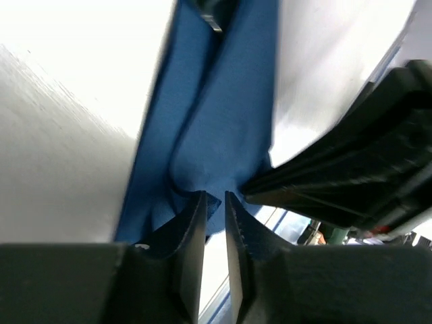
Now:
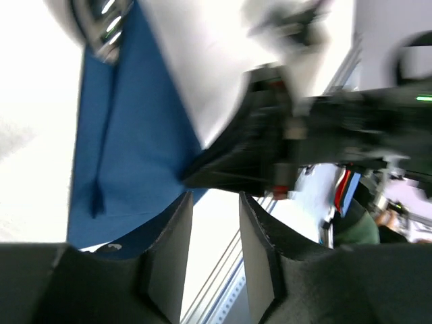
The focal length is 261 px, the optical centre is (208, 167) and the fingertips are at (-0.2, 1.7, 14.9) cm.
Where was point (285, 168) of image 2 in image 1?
[406, 210]
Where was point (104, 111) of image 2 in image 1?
[189, 98]
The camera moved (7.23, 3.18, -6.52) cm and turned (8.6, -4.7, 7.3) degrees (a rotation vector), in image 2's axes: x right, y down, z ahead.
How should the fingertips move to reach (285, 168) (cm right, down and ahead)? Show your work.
Same point in image 1: (406, 210)
Lens distortion: small
Corrected for the turn = (406, 210) rotated by (-8.6, 4.7, -7.3) degrees = (456, 226)
Parallax in x = 456 − 285 = 171 px
Pixels from centre = 456 − 208 = 248 px
Depth = (focal length × move right − pixels from centre × move ahead) / parallax = (261 × 7.23 − 248 × (-6.52)) / 171 = (1887.03 − (-1616.96)) / 171 = 3503.99 / 171 = 20.5 cm
Right of the camera ≈ 6.2 cm
Down from the camera ≈ 0.1 cm
Offset = (right, down, depth) − fingertips = (6.2, 0.1, 20.5) − (-0.2, 1.7, 14.9) = (6.4, -1.6, 5.6) cm
Between the fingers? no
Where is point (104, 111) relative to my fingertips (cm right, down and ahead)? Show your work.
Same point in image 1: (189, 98)
Lens distortion: small
Corrected for the turn = (189, 98) rotated by (-8.6, 4.7, -7.3) degrees = (205, 140)
Parallax in x = 205 − 104 = 101 px
Pixels from centre = 205 − 208 = -3 px
Depth = (focal length × move right − pixels from centre × move ahead) / parallax = (261 × 7.23 − (-3) × (-6.52)) / 101 = (1887.03 − 19.56) / 101 = 1867.47 / 101 = 18.5 cm
Right of the camera = (x − centre x) × depth / focal length = (104 − 208) × 18.5 / 261 = -7.4 cm
Down from the camera = (y − centre y) × depth / focal length = (111 − 167) × 18.5 / 261 = -4.0 cm
Offset = (right, down, depth) − fingertips = (-7.4, -4.0, 18.5) − (-0.2, 1.7, 14.9) = (-7.2, -5.7, 3.6) cm
Between the fingers? no
